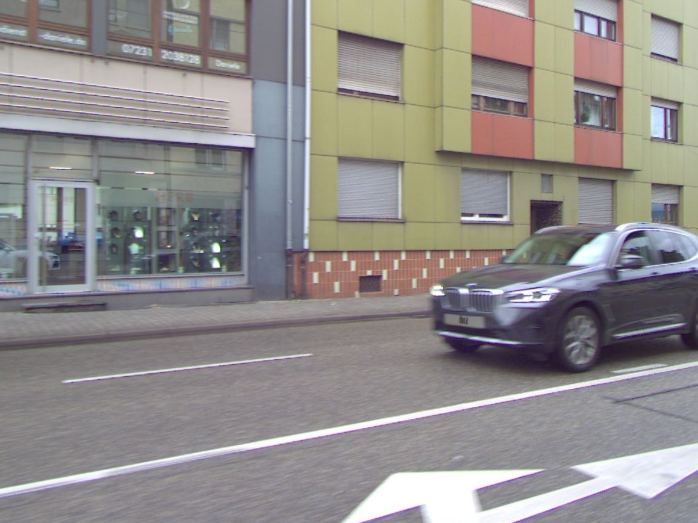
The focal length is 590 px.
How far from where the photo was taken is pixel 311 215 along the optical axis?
14297 mm

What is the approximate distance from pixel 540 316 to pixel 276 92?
8678 millimetres

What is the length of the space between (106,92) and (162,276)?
384 centimetres

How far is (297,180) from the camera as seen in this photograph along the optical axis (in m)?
14.0

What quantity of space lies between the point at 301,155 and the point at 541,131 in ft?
27.8

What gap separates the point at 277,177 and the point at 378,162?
315 cm

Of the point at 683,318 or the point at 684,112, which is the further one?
the point at 684,112

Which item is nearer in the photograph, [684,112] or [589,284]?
[589,284]

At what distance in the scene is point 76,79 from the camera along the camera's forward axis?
11029 mm

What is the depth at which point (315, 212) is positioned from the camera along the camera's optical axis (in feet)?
47.1

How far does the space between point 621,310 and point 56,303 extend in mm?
9411

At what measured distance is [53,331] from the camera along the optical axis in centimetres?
882

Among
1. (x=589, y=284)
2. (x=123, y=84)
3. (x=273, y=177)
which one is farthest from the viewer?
(x=273, y=177)

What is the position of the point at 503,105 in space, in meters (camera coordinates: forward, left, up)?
(18.17, -4.64, 4.55)

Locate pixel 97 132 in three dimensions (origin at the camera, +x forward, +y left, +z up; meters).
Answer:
(11.51, 5.10, 2.50)

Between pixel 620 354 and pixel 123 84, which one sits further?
pixel 123 84

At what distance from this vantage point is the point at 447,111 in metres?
16.3

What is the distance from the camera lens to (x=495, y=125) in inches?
684

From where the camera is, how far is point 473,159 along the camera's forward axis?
57.0ft

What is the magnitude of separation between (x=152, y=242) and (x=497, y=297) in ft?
27.5

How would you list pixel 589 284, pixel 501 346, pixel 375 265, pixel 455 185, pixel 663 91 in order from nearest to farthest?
pixel 589 284, pixel 501 346, pixel 375 265, pixel 455 185, pixel 663 91

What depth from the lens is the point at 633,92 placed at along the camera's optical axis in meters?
21.3

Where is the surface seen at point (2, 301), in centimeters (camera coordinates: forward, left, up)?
(1052, 642, -73)
